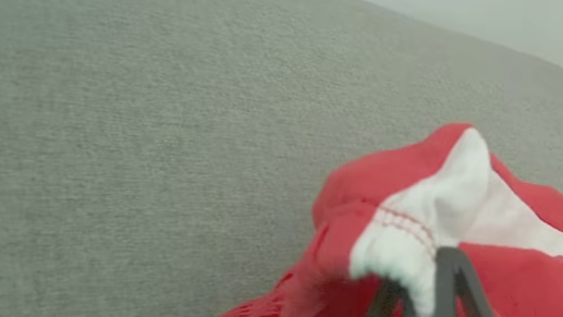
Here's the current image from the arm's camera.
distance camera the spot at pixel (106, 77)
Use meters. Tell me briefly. Along the camera's viewing axis, the spot at pixel (106, 77) is 0.256 meters out.
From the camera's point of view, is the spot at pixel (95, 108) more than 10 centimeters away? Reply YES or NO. YES
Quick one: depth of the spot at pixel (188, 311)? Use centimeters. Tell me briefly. The spot at pixel (188, 311) is at a depth of 18.9 centimeters.
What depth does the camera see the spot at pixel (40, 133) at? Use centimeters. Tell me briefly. The z-distance from the camera to the spot at pixel (40, 133) is 21.9 centimeters.
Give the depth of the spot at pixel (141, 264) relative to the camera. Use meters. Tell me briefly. Seen from the camera, the spot at pixel (141, 264) lies at a depth of 0.195 meters.
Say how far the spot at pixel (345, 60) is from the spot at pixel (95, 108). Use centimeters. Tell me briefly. The spot at pixel (345, 60) and the spot at pixel (95, 108) are 18.6 centimeters apart.
